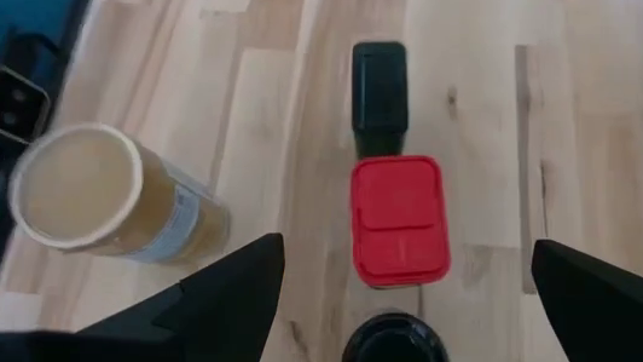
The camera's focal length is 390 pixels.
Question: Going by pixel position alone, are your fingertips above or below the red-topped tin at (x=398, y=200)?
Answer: below

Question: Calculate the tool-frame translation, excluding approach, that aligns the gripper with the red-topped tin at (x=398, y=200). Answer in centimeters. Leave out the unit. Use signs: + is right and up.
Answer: 0.1, -2.1

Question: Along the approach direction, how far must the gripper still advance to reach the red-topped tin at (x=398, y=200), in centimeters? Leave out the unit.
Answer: 8.9

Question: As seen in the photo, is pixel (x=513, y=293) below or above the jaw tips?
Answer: below

